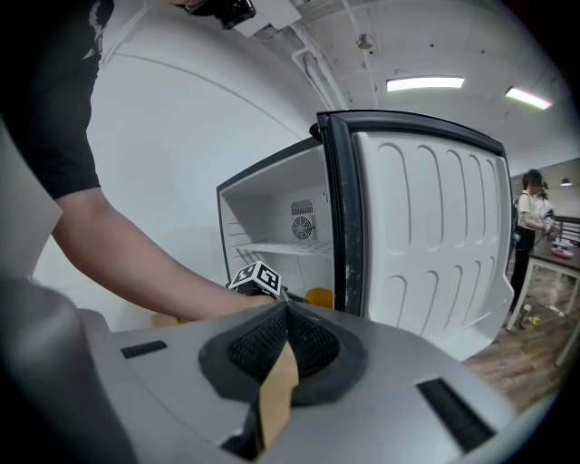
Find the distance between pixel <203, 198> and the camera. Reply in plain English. From where the picture was taken, pixel <203, 198> is about 62.9 centimeters away.
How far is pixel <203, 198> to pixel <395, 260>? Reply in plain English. Measured in 3D, the distance from pixel <203, 198> to pixel <395, 260> is 78.6 centimeters.
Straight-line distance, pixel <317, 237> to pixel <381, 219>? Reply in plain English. The straight-line distance between pixel <317, 237> and pixel <381, 219> is 29.2 centimeters.
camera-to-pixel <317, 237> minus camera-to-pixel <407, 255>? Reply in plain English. From the camera, pixel <317, 237> is more distant than pixel <407, 255> by 29.2 centimeters.
